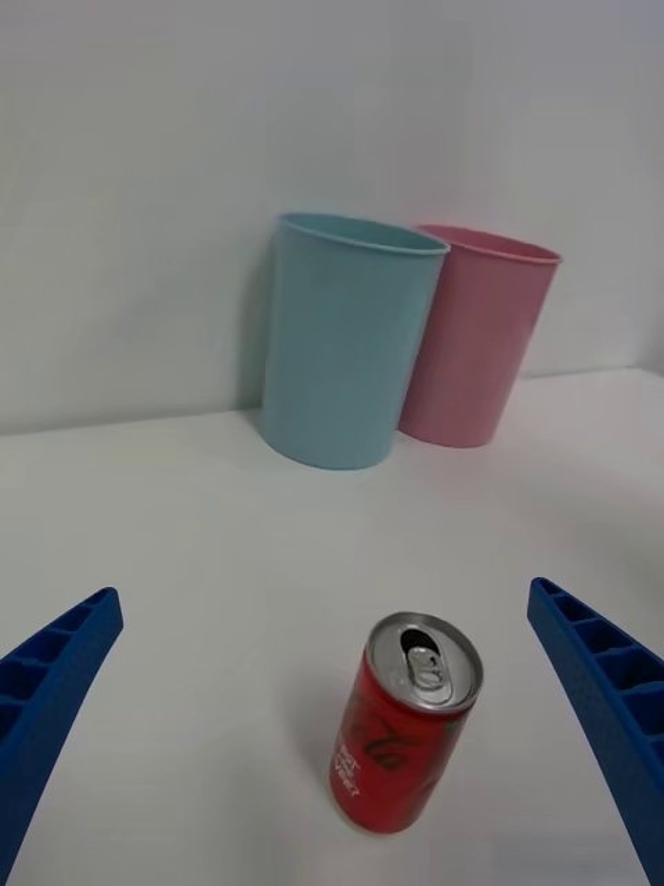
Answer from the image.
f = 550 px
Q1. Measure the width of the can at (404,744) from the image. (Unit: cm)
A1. 5.0 cm.

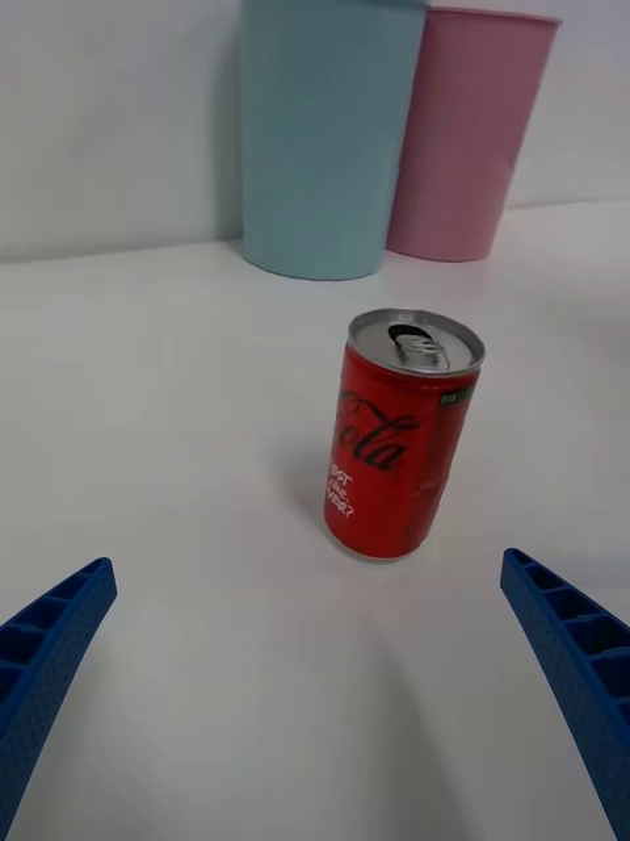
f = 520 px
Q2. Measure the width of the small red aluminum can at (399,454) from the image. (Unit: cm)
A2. 4.9 cm.

